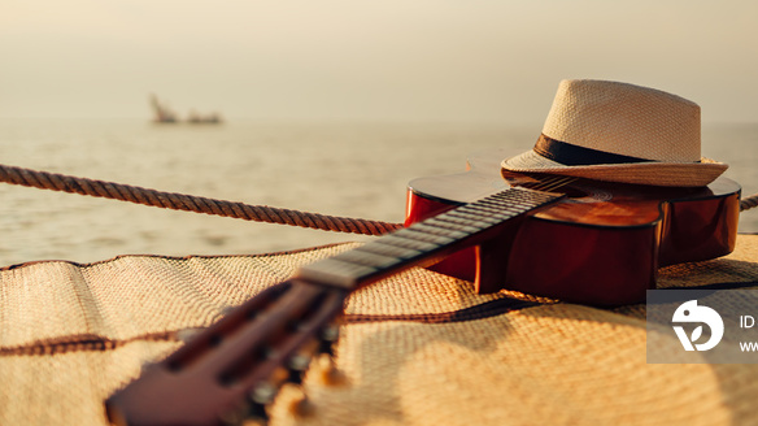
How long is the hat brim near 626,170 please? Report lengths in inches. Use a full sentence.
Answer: The actual length of the hat brim near 626,170 is close to 11.2 in.
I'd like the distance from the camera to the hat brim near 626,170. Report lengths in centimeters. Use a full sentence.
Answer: The range from the camera to the hat brim near 626,170 is 81.7 cm.
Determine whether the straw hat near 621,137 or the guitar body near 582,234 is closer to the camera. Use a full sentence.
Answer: Comparing the straw hat near 621,137 and the guitar body near 582,234, the smaller distance from the camera belongs to the guitar body.
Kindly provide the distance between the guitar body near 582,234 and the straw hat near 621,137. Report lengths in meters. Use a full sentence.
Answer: Going straight from the guitar body near 582,234 to the straw hat near 621,137 covers 0.258 m.
